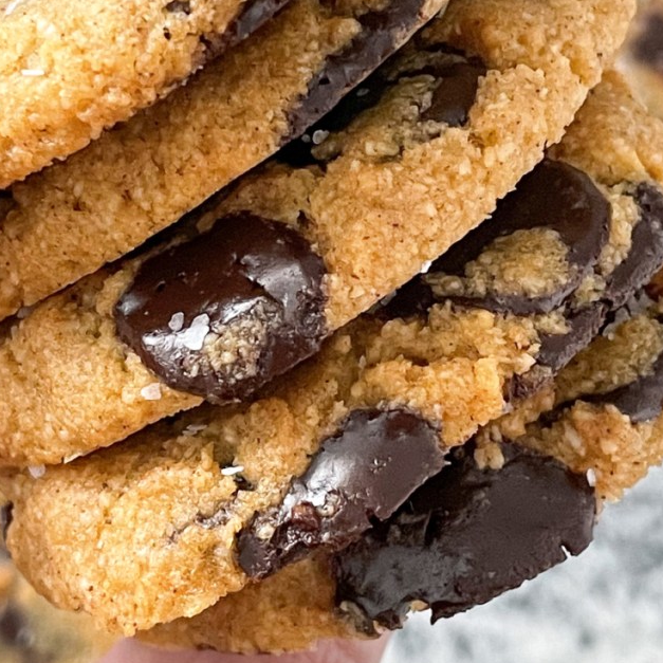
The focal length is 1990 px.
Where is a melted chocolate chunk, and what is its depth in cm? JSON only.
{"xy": [468, 537], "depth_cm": 15.0}
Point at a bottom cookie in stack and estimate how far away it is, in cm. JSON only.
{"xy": [527, 468], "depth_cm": 15.2}
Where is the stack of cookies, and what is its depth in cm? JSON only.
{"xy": [290, 205], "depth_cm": 14.5}
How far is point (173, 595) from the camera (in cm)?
14.3
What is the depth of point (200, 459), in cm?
14.7
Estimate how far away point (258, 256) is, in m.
0.142
